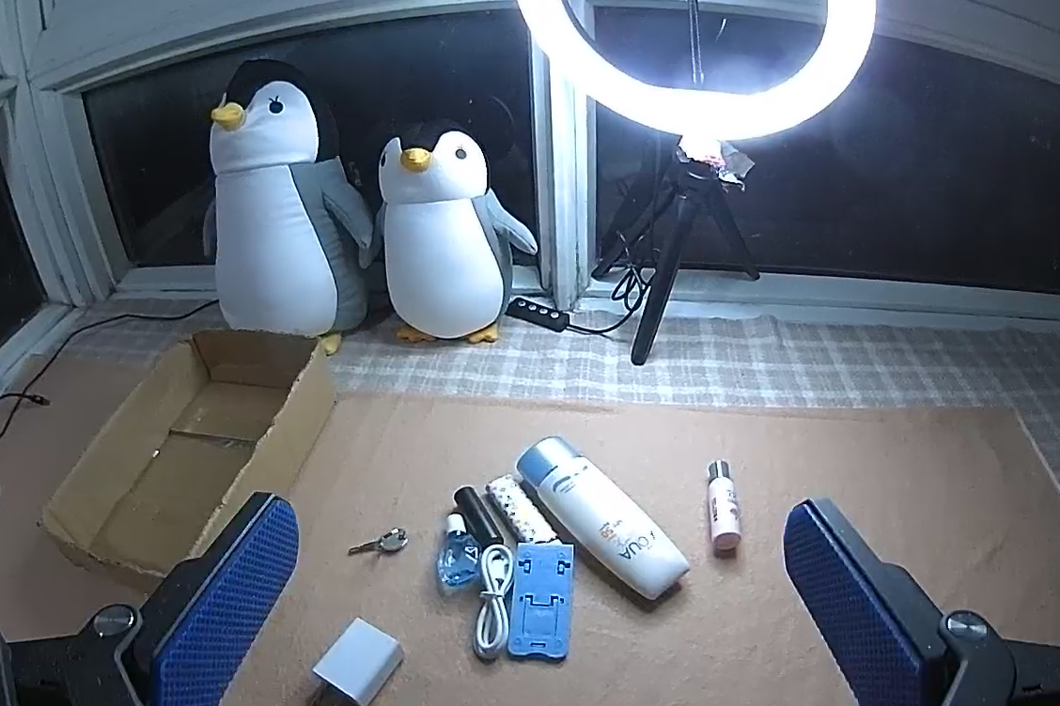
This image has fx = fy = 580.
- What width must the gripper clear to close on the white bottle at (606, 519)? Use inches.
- 1.8 inches
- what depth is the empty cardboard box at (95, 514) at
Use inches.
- 14.4 inches
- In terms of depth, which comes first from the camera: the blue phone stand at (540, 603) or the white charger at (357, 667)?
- The white charger
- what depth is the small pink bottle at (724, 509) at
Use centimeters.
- 37.7 centimeters
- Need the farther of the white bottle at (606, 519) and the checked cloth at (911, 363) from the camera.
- The checked cloth
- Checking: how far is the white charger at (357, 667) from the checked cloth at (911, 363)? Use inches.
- 22.9 inches
